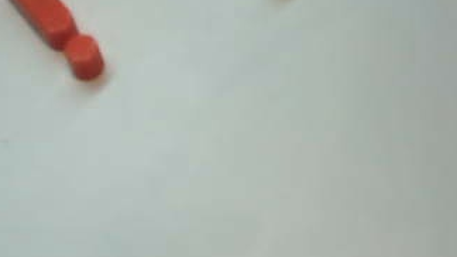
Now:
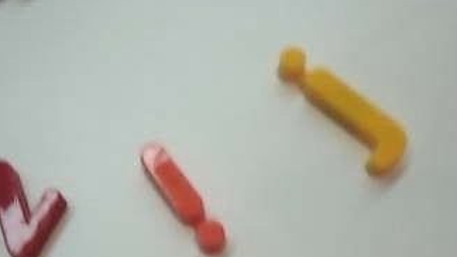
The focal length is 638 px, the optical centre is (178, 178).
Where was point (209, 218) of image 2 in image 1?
[81, 34]
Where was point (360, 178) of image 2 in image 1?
out of view
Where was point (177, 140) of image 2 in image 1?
out of view
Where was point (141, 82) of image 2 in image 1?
out of view
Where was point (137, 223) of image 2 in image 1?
out of view
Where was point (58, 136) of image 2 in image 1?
out of view
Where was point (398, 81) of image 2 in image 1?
out of view
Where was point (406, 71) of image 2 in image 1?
out of view
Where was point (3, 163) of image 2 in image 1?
out of view
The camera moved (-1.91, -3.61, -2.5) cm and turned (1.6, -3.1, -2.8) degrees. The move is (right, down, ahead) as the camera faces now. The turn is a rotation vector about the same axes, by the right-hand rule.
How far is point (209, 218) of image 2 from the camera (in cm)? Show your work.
Match in image 1: (81, 34)
Lens distortion: small
Without the rotation = (81, 34) rotated by (-1.6, 3.1, 2.8) degrees = (123, 50)
Parallax in y = 50 − 218 = -168 px
Pixels from centre = 50 − 178 = -128 px
Depth = (focal length × move down − pixels from centre × move ahead) / parallax = (638 × (-3.61) − (-128) × (-2.5)) / (-168) = (-2303.18 − 320) / (-168) = -2623.18 / (-168) = 15.6 cm
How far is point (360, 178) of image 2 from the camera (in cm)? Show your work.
Match in image 1: out of view, so can't triangulate
Estimated depth ≈ 16.2 cm
